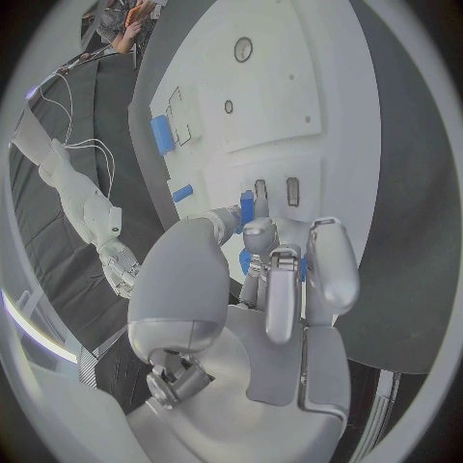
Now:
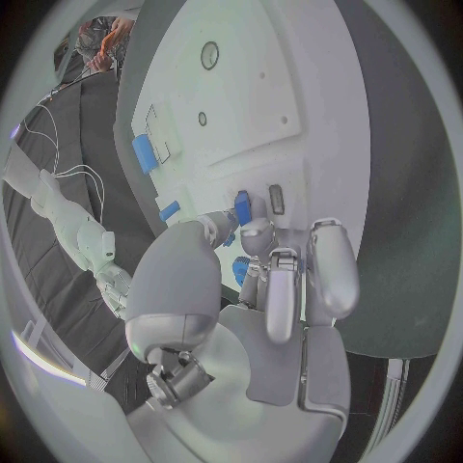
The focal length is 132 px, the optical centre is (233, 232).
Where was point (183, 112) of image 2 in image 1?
[209, 98]
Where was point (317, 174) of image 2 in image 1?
[332, 172]
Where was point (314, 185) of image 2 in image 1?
[329, 183]
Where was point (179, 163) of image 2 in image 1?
[198, 147]
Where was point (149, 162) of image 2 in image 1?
[166, 144]
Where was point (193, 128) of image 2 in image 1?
[218, 115]
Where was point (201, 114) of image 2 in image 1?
[227, 102]
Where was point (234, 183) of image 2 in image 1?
[253, 172]
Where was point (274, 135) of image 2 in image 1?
[296, 131]
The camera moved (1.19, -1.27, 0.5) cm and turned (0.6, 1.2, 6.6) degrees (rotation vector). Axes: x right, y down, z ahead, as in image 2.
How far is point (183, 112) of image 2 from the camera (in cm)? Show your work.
Match in image 1: (209, 98)
Lens distortion: too large to triangulate
Estimated depth ≈ 13.0 cm
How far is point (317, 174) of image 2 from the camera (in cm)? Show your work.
Match in image 1: (332, 172)
Lens distortion: too large to triangulate
Estimated depth ≈ 8.7 cm
